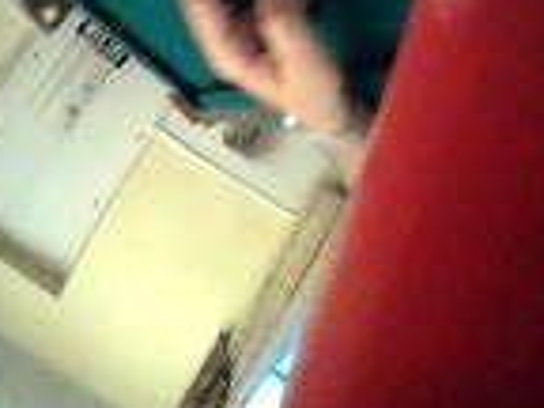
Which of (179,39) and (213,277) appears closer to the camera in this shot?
(179,39)

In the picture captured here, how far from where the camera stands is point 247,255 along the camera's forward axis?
2.743m

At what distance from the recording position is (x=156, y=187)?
260.6 cm

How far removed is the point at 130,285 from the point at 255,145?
5.665 feet

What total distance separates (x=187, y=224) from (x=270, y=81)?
8.507ft

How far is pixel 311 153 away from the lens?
2.628m

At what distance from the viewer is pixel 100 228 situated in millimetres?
2592

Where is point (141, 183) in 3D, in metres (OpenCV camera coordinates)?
(-1.158, -0.126, 2.589)

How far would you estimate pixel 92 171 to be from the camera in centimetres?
248.6

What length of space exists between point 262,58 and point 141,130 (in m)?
2.642

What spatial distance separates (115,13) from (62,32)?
2.188 metres

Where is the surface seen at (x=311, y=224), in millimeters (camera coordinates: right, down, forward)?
(309, 172, 2392)

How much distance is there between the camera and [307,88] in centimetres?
18.7

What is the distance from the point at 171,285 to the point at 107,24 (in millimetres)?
2413

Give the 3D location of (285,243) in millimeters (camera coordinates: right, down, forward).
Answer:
(114, 365, 2765)

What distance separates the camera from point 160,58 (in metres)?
0.754

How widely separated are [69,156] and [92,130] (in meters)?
0.321

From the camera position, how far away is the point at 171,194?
2.625m

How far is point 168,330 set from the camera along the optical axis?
2740 millimetres

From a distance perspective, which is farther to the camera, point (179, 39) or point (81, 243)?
point (81, 243)
